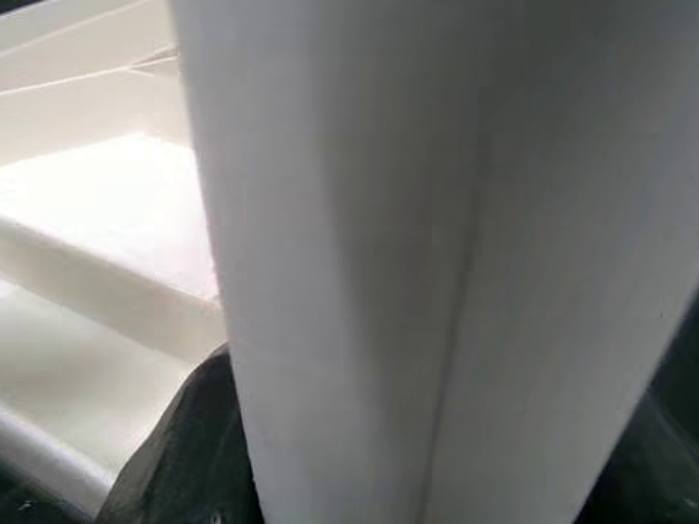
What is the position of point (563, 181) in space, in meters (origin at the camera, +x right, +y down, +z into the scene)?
(0.019, -0.007, 0.051)

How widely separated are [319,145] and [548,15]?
21 millimetres

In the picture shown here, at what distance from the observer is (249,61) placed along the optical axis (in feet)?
0.165

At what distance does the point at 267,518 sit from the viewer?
62 mm

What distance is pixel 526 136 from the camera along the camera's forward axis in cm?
4.9

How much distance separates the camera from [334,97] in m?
0.049

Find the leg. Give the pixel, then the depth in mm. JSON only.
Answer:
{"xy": [425, 236], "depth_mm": 52}

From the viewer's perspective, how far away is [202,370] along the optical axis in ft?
0.234

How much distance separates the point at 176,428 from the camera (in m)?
0.063

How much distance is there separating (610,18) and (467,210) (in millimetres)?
18

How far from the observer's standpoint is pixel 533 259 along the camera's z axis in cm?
5.4

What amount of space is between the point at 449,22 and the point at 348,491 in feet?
0.138

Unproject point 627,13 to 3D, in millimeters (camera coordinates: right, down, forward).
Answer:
(21, -19, 46)

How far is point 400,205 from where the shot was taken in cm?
5.1

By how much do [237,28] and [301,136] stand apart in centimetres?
1.0
